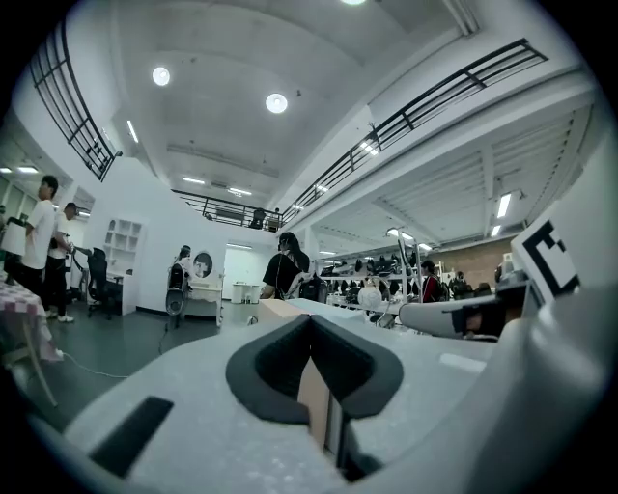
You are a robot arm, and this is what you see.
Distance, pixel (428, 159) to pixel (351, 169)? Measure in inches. 58.5in
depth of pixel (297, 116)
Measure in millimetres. 3686mm
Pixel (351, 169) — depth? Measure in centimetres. 257.9cm
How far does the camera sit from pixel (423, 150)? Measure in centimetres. 131.6cm
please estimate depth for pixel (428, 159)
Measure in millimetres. 1278mm
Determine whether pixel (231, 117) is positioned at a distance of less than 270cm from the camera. nope
